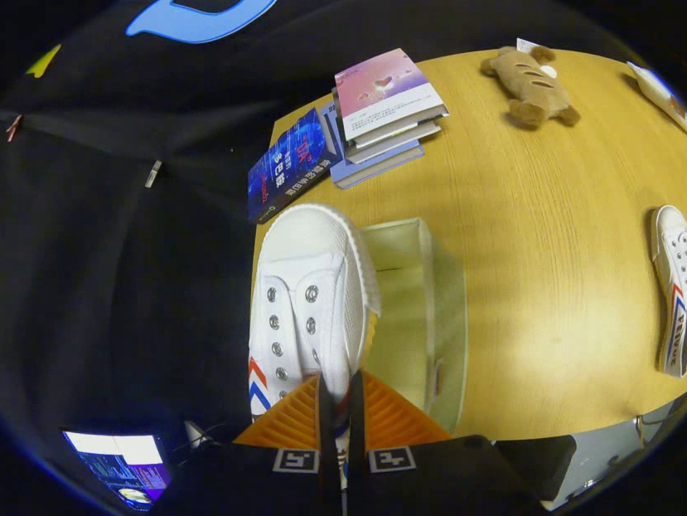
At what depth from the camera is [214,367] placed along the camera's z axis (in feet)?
2.540

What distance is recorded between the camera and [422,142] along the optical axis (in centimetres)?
41.1

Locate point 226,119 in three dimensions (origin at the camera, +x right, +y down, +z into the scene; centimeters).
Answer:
(-39.0, -53.4, 73.9)

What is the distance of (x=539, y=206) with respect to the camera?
0.936 ft

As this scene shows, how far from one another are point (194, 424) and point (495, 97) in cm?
124.4

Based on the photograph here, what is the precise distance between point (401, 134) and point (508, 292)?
0.985 feet

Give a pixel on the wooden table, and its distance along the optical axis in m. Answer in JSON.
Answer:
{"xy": [552, 233], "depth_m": 0.270}

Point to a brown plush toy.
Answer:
[529,85]

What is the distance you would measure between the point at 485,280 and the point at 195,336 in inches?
33.45

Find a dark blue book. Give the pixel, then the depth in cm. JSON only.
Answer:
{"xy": [288, 167], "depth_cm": 50.2}

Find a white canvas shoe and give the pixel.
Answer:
(307, 291)

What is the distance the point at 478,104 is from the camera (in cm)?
35.6

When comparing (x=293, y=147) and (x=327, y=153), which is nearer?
(x=327, y=153)

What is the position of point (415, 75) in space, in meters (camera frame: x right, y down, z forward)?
(0.115, -0.341, 0.333)

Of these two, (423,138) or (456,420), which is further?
(423,138)

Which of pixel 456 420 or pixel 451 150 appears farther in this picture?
pixel 451 150

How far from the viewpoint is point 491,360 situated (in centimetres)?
28.8

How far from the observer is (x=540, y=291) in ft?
0.883

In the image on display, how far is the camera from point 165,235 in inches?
30.26

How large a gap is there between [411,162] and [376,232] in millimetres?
262

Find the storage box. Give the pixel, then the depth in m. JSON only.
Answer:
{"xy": [433, 308], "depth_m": 0.188}

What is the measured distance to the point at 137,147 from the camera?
672 millimetres
